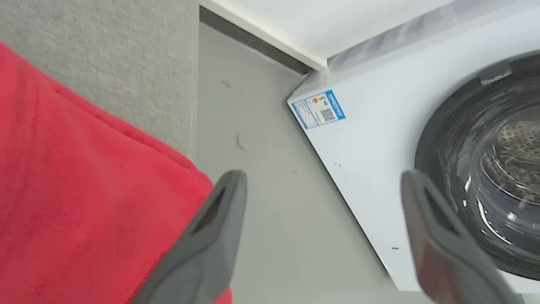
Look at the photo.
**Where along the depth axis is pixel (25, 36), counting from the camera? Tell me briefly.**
186 millimeters.

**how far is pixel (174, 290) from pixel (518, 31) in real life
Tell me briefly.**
Estimated: 571 millimeters.

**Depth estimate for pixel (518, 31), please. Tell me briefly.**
It's about 484 millimeters away.

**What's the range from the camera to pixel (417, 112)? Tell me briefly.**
Roughly 618 millimeters from the viewpoint.

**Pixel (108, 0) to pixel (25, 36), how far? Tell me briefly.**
Best guess: 52 millimeters.

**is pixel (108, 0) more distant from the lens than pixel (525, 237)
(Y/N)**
N

